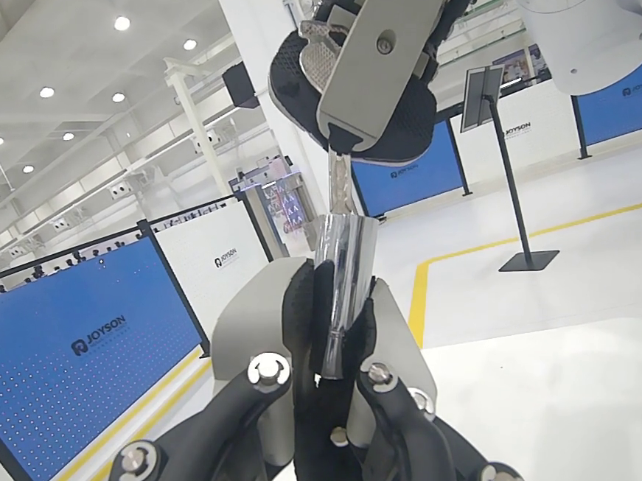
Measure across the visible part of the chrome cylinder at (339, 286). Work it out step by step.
Physical size ≈ 5.0 cm
Opposite edges: (328, 378), (348, 213)
Apparent size = √((348 − 328)² + (378 − 213)²) = 166 px
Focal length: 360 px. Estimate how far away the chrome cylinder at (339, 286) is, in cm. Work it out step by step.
Depth = focal length × physical size / apparent size = 360 × 5.0 / 166 = 10.8 cm
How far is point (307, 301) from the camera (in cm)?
10.7
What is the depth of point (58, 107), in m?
4.90
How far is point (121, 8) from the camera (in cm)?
403.4
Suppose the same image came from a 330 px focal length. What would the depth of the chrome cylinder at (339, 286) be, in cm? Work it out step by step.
Depth = focal length × physical size / apparent size = 330 × 5.0 / 166 = 9.9 cm
